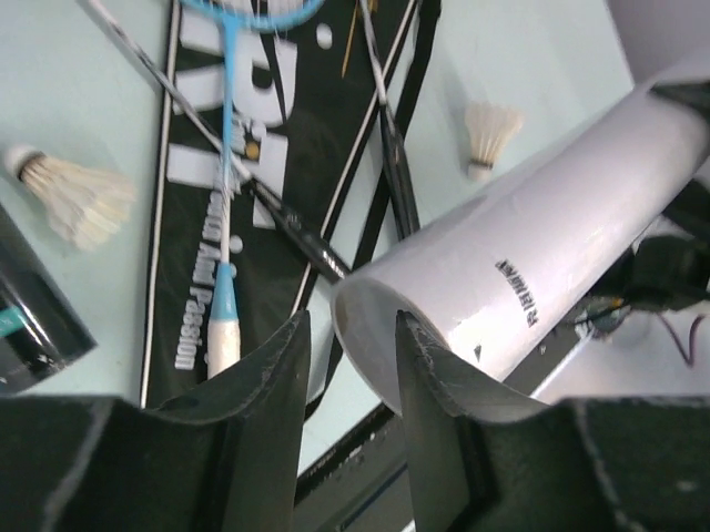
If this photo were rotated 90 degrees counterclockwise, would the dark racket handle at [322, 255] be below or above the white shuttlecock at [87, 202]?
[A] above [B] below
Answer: [A] above
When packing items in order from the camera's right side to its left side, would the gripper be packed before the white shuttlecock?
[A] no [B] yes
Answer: [B] yes
